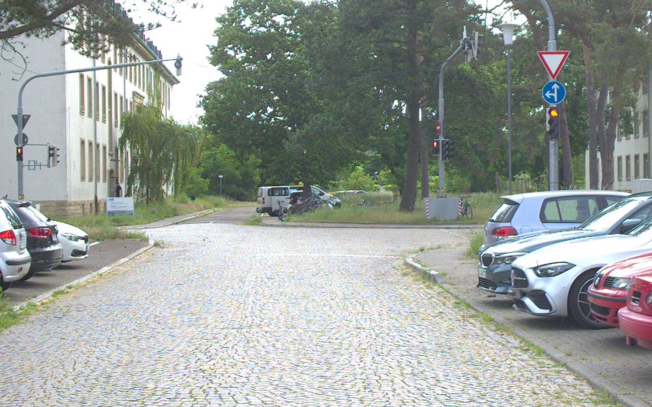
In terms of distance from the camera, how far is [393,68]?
65.2m

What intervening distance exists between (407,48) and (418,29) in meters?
2.88

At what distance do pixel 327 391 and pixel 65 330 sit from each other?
226 inches

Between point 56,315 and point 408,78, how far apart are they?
46.0 metres

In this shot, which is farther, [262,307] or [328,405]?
[262,307]

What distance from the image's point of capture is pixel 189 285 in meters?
22.0

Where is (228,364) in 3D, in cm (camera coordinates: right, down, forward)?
(-83, 136, 1181)

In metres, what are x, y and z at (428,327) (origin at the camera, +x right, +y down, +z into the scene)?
(1.13, 1.35, 15.25)

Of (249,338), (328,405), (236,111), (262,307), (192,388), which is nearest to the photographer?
(328,405)

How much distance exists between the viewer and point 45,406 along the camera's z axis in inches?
388

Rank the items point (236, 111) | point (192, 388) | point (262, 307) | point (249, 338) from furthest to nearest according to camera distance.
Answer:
1. point (236, 111)
2. point (262, 307)
3. point (249, 338)
4. point (192, 388)

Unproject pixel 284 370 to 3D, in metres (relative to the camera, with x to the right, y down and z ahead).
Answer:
(-0.35, 1.38, 11.60)

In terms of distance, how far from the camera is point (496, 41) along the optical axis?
56.8 meters

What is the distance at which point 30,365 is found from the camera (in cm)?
1223

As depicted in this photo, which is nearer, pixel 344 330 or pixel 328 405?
pixel 328 405

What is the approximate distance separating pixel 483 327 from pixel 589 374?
13.4 ft

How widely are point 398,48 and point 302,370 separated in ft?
174

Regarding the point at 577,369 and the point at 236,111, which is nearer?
the point at 577,369

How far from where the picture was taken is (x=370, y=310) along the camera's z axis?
56.6ft

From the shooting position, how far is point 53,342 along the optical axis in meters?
14.1

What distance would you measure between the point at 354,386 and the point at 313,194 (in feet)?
205

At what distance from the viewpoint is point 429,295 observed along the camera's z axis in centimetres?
2004

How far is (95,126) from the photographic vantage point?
73.4m
